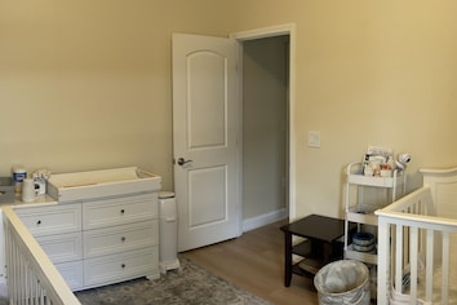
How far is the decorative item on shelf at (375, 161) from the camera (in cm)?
346.5
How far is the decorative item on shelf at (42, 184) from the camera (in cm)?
359.5
